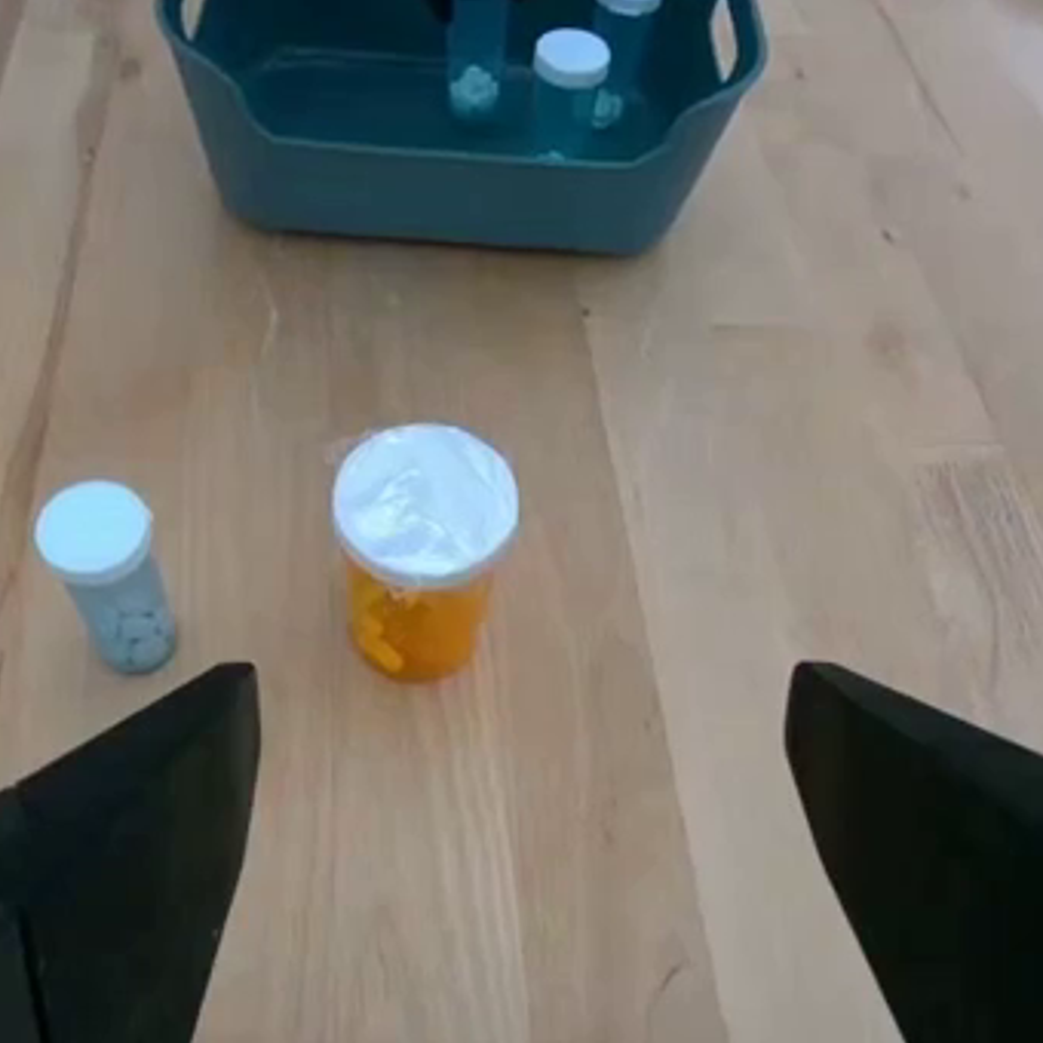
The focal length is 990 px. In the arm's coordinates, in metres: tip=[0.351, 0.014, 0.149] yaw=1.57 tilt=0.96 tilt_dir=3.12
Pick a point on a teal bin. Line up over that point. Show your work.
Teal bin: at (348, 157)
Going straight down, the gripper lands at: (446, 976)
Error right in the picture ≈ -0.034 m
Error up in the picture ≈ 0.248 m
Picture right, in the arm's axes = (cos(yaw), sin(yaw)) = (cos(1.57), sin(1.57)) = (0.001, 1.000)
Picture up, in the arm's axes = (-sin(yaw), cos(yaw)) = (-1.000, 0.001)
Move = error right × picture right + error up × picture up = -0.034 × (0.001, 1.000) + 0.248 × (-1.000, 0.001) = (-0.248, -0.034) m
New position = tip + move = (0.351, 0.014) + (-0.248, -0.034) = (0.103, -0.020) m
Distance to move = √((-0.248)² + (-0.034)²) = 0.250 m
Already lined up (within 0.02 m)? 0.250 ≥ 0.02, so no
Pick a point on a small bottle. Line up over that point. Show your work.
Small bottle: at (96, 523)
Going straight down, the gripper lands at: (446, 976)
Error right in the picture ≈ -0.086 m
Error up in the picture ≈ 0.088 m
Picture right, in the arm's axes = (cos(yaw), sin(yaw)) = (cos(1.57), sin(1.57)) = (0.001, 1.000)
Picture up, in the arm's axes = (-sin(yaw), cos(yaw)) = (-1.000, 0.001)
Move = error right × picture right + error up × picture up = -0.086 × (0.001, 1.000) + 0.088 × (-1.000, 0.001) = (-0.088, -0.086) m
New position = tip + move = (0.351, 0.014) + (-0.088, -0.086) = (0.263, -0.072) m
Distance to move = √((-0.088)² + (-0.086)²) = 0.123 m
Already lined up (within 0.02 m)? 0.123 ≥ 0.02, so no
